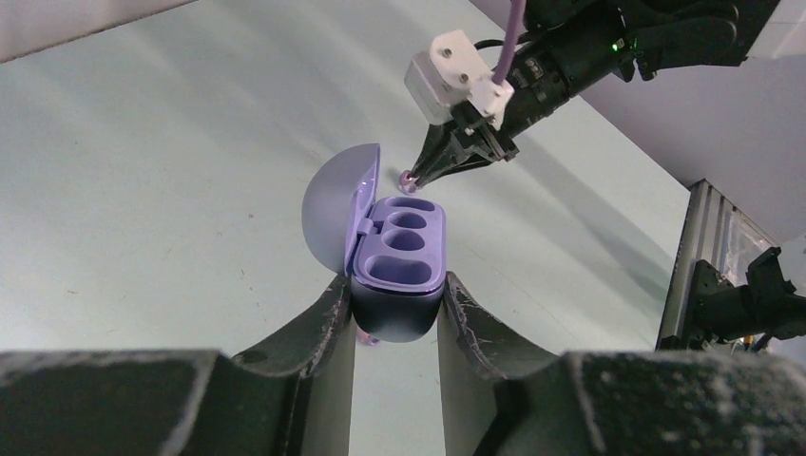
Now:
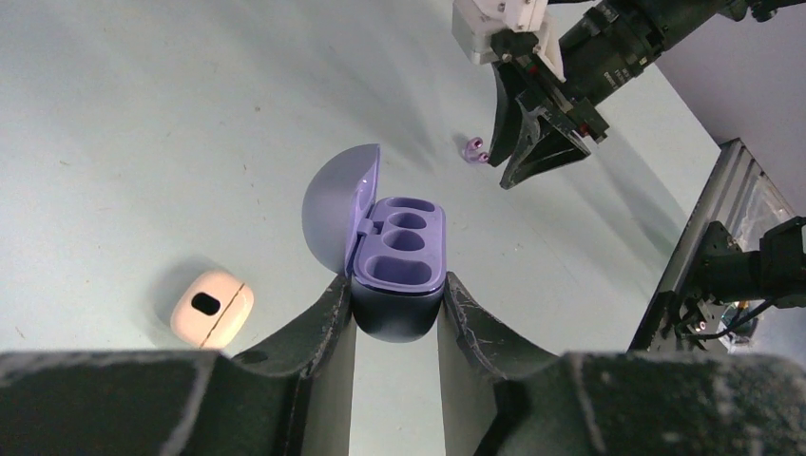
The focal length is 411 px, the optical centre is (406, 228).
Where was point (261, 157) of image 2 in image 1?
[256, 257]
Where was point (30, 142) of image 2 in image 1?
[39, 271]
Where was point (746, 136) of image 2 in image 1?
[711, 176]
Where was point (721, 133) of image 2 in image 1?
[686, 175]
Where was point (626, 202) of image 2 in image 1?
[611, 254]
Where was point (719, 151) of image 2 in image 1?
[689, 193]
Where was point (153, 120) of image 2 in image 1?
[153, 236]
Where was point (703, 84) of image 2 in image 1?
[660, 135]
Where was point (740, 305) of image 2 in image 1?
[746, 341]
